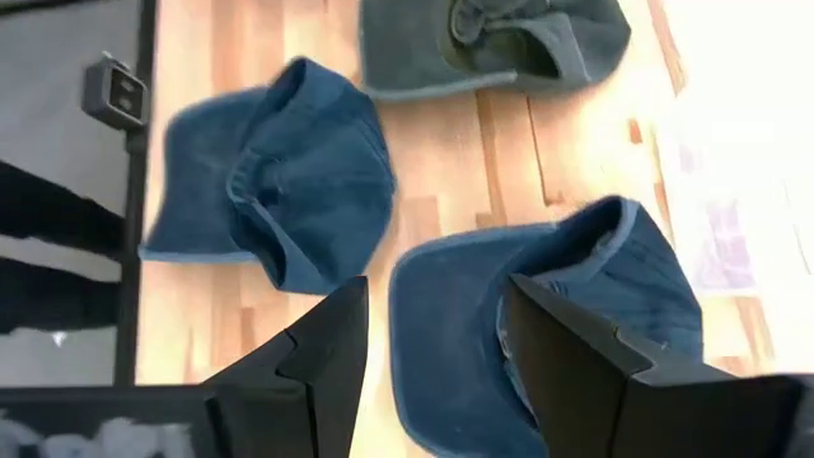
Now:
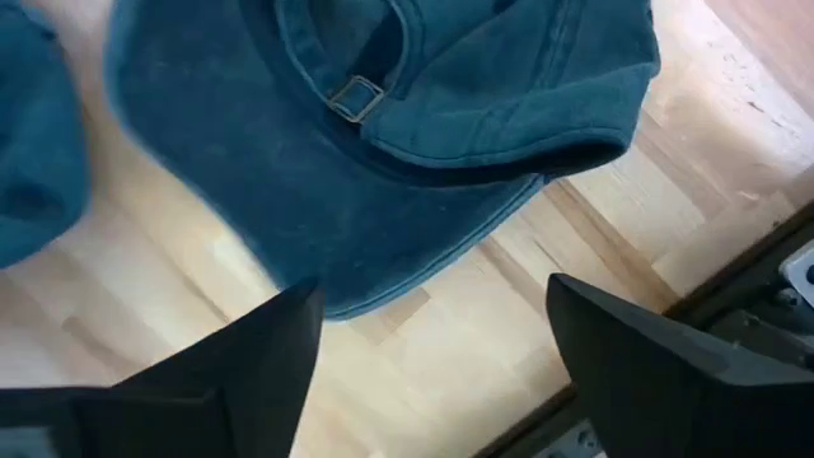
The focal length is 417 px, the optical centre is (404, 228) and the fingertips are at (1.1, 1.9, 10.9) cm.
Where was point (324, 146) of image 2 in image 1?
[479, 352]
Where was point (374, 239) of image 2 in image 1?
[474, 424]
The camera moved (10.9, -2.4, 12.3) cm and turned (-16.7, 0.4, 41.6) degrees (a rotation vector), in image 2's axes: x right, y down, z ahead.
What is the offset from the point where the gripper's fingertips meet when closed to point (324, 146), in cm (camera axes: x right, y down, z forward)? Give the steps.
Match in image 1: (479, 352)
Lens distortion: small
Without the rotation = (479, 352) rotated by (16.7, -0.4, -41.6) degrees = (495, 160)
Parallax in x = 495 - 324 = 171 px
Pixels from centre = 495 - 404 = 91 px
Depth = (focal length * move right - pixels from centre * move ahead) / parallax = (417 * 10.9 - 91 * 12.3) / 171 = (4545.3 - 1119.3) / 171 = 3426 / 171 = 20.0 cm
Right of the camera = (x - centre x) * depth / focal length = (324 - 404) * 20.0 / 417 = -3.8 cm
Down from the camera = (y - centre y) * depth / focal length = (146 - 228) * 20.0 / 417 = -3.9 cm
From the fingertips = (right, down, depth) - fingertips = (-3.8, -3.9, 20.0) - (1.1, 1.9, 10.9) = (-4.9, -5.8, 9.1) cm
Is that point where the fingertips would close? no
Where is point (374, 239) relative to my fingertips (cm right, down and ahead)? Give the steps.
Match in image 1: (474, 424)
Lens distortion: small
Without the rotation = (474, 424) rotated by (16.7, -0.4, -41.6) degrees = (531, 214)
Parallax in x = 531 - 374 = 157 px
Pixels from centre = 531 - 404 = 127 px
Depth = (focal length * move right - pixels from centre * move ahead) / parallax = (417 * 10.9 - 127 * 12.3) / 157 = (4545.3 - 1562.1) / 157 = 2983.2 / 157 = 19.0 cm
Right of the camera = (x - centre x) * depth / focal length = (374 - 404) * 19.0 / 417 = -1.4 cm
Down from the camera = (y - centre y) * depth / focal length = (239 - 228) * 19.0 / 417 = 0.5 cm
From the fingertips = (right, down, depth) - fingertips = (-1.4, 0.5, 19.0) - (1.1, 1.9, 10.9) = (-2.5, -1.4, 8.1) cm
Is that point where the fingertips would close? no
